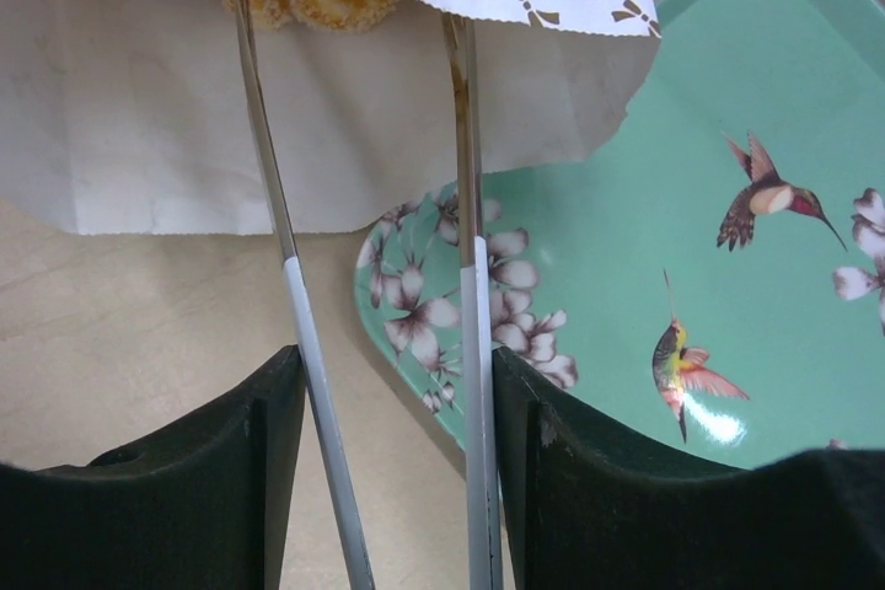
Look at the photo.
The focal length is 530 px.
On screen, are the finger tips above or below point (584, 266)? below
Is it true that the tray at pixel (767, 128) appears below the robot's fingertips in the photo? no
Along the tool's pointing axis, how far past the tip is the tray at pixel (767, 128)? ~16.1 centimetres
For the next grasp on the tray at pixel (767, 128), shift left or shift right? right
